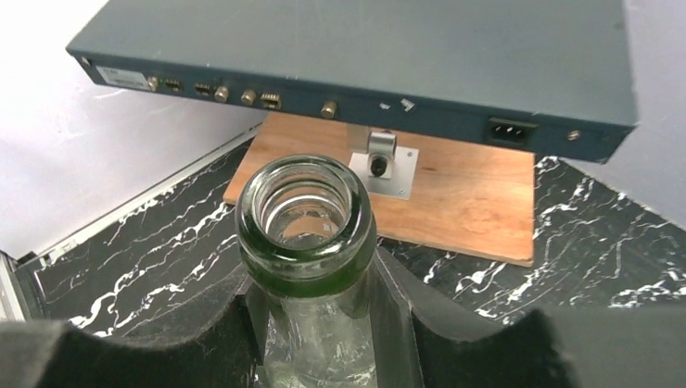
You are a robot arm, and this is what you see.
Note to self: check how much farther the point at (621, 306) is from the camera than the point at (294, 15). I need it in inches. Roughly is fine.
6
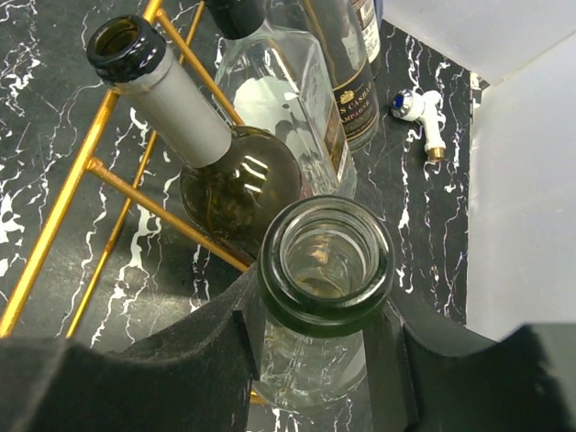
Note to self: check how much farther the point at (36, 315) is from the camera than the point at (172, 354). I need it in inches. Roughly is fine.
10
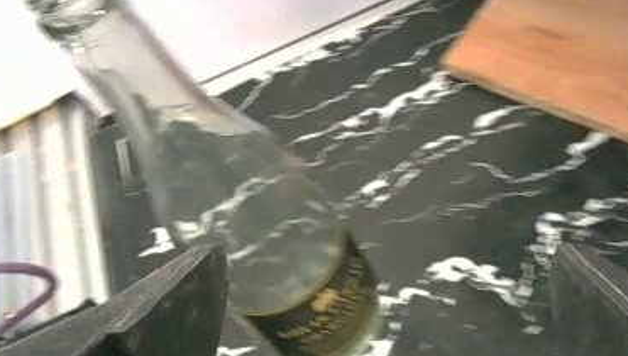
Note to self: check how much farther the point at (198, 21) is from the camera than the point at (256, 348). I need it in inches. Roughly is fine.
7
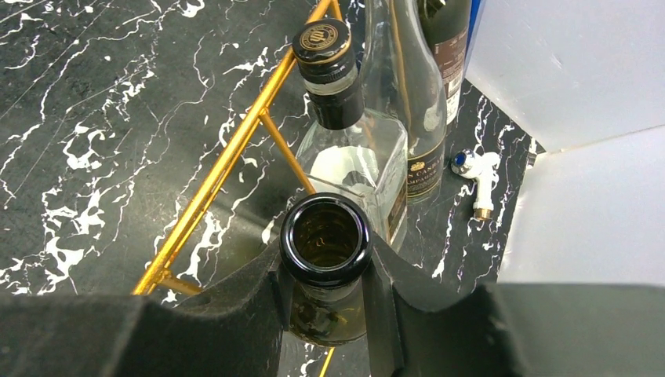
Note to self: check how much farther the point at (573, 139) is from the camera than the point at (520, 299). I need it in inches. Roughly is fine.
21
